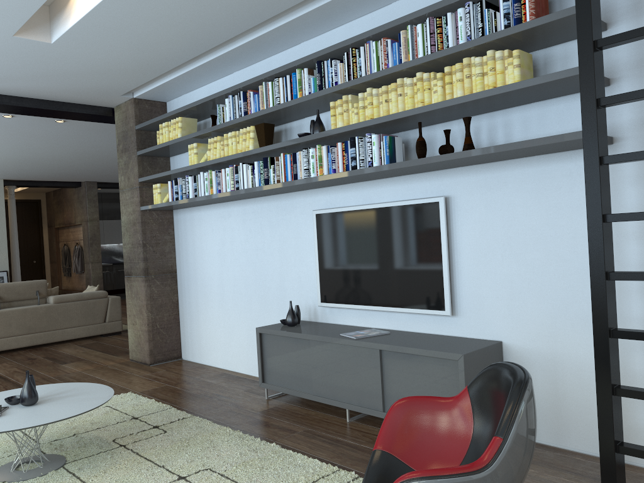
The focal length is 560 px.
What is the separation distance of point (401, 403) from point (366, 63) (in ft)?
7.86

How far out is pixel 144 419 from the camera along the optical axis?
426cm

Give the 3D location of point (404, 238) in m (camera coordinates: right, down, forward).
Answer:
(0.59, -0.02, 4.00)

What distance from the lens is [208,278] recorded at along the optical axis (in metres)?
6.01

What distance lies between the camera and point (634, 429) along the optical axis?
301cm

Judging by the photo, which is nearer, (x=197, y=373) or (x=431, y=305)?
(x=431, y=305)

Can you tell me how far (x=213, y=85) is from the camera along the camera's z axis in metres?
5.76

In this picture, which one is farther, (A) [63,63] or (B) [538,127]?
(A) [63,63]

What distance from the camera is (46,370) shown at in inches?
248

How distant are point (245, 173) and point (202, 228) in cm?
143

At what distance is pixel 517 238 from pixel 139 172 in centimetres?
434

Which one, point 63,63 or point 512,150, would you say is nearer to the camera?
point 512,150

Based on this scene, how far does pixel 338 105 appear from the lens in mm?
4049

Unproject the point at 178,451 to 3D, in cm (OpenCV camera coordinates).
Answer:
(-92, 134, 355)

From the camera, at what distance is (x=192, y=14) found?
4038 mm

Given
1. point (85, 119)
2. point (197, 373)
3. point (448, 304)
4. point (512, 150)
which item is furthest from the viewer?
point (85, 119)

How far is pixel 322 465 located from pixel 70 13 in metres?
3.63

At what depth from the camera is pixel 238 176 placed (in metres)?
4.94

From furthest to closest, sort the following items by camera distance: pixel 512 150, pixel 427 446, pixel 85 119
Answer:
pixel 85 119 > pixel 512 150 > pixel 427 446

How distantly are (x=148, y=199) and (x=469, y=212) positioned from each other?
3.93 metres

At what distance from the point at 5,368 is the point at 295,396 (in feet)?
12.9

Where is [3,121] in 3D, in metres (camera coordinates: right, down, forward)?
(-3.96, -1.50, 6.93)

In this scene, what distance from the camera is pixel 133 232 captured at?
635 centimetres
